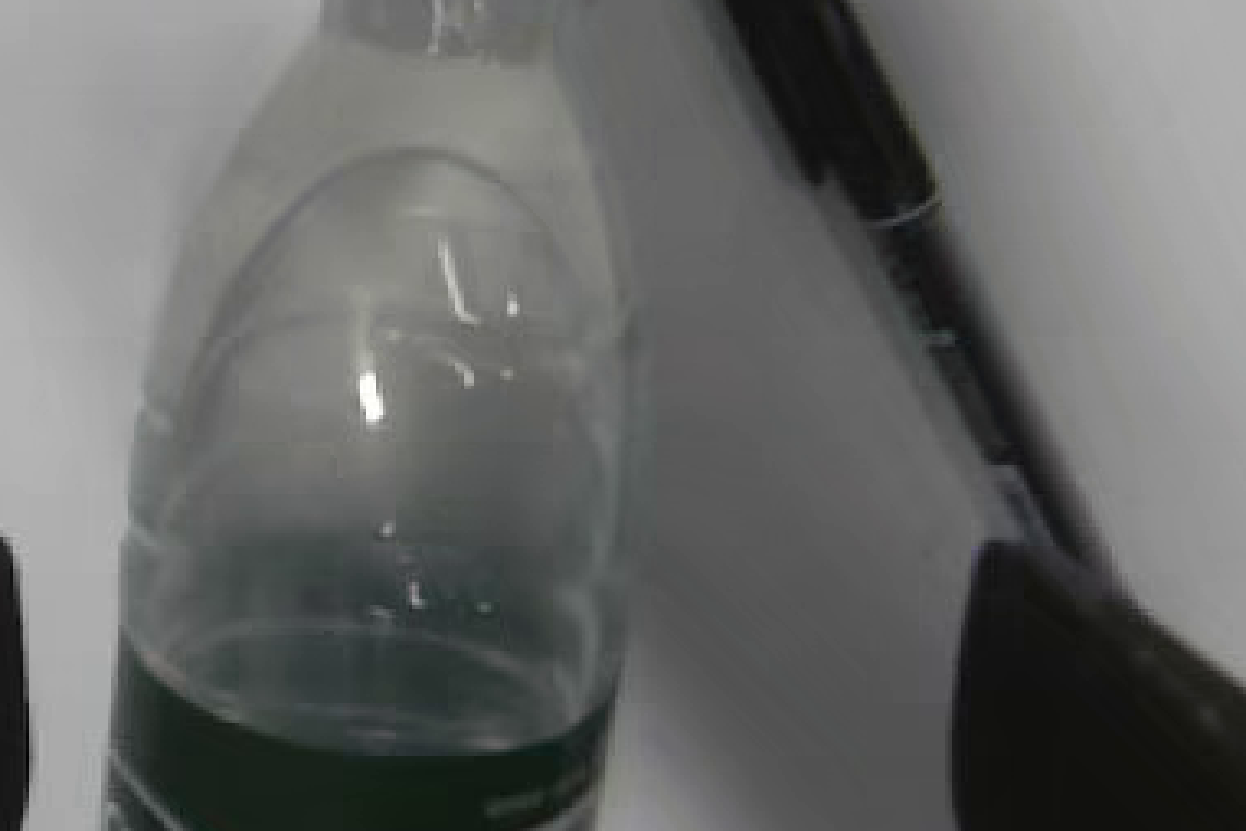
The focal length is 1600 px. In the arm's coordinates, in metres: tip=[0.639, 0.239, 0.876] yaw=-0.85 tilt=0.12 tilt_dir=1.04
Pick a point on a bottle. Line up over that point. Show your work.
Bottle: pixel (380, 479)
Where the gripper would land: (496, 440)
Offset right in the picture ≈ -0.012 m
Offset up in the picture ≈ -0.003 m
Picture right, in the arm's axes = (cos(yaw), sin(yaw)) = (cos(-0.85), sin(-0.85)) = (0.660, -0.751)
Picture up, in the arm's axes = (-sin(yaw), cos(yaw)) = (0.751, 0.660)
Move = offset right × picture right + offset up × picture up = -0.012 × (0.660, -0.751) + (-0.003) × (0.751, 0.660) = (-0.010, 0.007) m
Goal = tip + move = (0.639, 0.239) + (-0.010, 0.007) = (0.629, 0.246) m
Distance to move = √((-0.010)² + 0.007²) = 0.012 m
Lined up already (within 0.02 m)? 0.012 < 0.02, so yes
